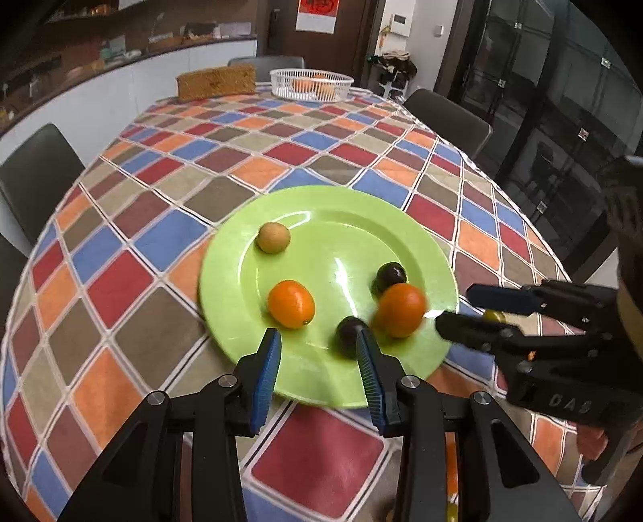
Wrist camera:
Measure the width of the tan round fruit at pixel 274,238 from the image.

2.9 centimeters.

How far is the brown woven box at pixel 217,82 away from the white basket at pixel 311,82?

29.9 centimeters.

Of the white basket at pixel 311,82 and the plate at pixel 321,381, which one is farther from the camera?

The white basket.

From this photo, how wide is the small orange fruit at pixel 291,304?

3.4 centimeters.

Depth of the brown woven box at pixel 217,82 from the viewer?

54.8 centimeters.

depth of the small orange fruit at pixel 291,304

16.2 centimeters.

